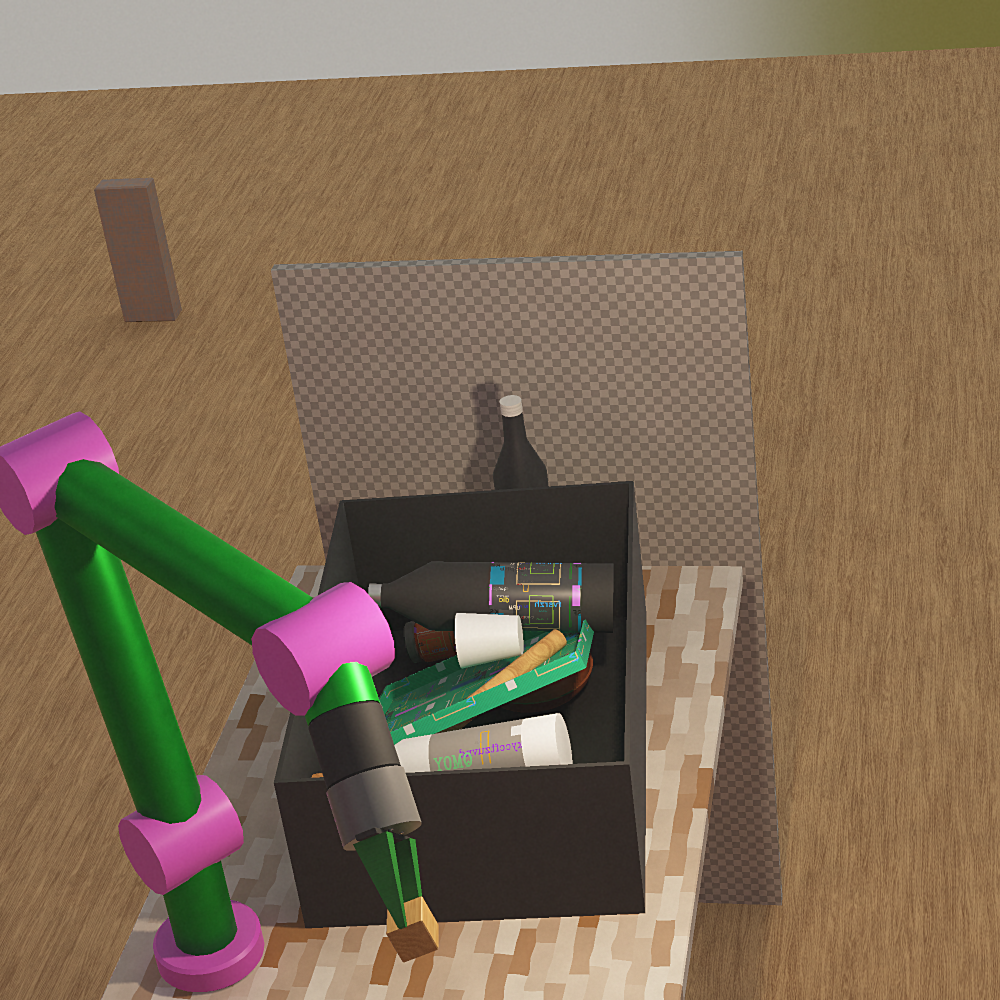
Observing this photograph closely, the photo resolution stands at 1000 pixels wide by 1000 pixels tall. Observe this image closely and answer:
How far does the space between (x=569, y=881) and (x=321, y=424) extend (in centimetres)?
102.4

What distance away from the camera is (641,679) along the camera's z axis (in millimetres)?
2724

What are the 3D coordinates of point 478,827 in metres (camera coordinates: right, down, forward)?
(-0.024, 0.370, 2.414)

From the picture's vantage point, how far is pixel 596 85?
22.724ft

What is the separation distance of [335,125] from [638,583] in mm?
4349

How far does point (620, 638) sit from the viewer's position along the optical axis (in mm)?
2930

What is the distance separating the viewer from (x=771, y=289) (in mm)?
5541

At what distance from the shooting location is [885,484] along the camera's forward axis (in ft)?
15.342

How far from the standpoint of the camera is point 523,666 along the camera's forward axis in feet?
8.600

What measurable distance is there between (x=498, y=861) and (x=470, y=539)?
0.601 m

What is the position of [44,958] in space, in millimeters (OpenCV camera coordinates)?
(-787, 792, 3691)

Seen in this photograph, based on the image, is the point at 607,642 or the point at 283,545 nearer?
the point at 607,642

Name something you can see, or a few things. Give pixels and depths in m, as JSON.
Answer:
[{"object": "cup", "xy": [487, 638], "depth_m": 2.617}, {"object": "block", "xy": [415, 931], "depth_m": 1.984}]

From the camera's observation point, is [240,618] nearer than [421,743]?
Yes

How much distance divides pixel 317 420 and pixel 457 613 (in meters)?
0.681

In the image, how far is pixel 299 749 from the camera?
8.257 ft

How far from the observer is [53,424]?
7.287 ft
